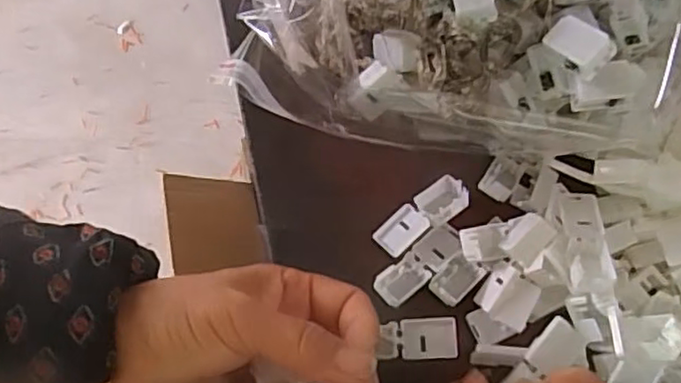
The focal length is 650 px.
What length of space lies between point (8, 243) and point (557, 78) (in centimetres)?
25.9

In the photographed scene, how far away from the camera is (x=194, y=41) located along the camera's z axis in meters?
1.247

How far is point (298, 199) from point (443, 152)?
0.280ft

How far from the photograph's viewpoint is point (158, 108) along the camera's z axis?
119.5 cm

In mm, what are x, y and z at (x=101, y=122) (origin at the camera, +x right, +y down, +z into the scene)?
(-434, -126, 1184)

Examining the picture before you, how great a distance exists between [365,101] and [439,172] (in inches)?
2.50

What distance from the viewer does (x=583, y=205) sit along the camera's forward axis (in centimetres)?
33.9

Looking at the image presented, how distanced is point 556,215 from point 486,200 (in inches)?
1.49

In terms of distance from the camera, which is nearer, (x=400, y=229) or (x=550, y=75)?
(x=550, y=75)

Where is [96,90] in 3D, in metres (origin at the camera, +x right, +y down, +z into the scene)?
(-0.452, -0.187, 1.208)

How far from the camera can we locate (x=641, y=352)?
301mm

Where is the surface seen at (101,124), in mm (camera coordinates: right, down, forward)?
(-433, -121, 1182)

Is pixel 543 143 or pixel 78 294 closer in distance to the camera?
pixel 78 294

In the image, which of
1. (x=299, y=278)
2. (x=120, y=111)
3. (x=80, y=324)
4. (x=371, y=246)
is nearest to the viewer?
(x=80, y=324)

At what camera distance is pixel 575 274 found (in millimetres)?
318

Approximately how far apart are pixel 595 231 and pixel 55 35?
1.197 meters

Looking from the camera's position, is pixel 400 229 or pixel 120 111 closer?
pixel 400 229

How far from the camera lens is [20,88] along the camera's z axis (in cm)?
120.6

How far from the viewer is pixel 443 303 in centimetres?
34.0

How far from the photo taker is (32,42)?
4.113 ft

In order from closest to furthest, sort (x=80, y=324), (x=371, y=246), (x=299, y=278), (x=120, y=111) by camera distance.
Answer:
(x=80, y=324) → (x=299, y=278) → (x=371, y=246) → (x=120, y=111)

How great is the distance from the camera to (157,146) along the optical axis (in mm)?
1165

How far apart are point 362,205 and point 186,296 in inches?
4.79
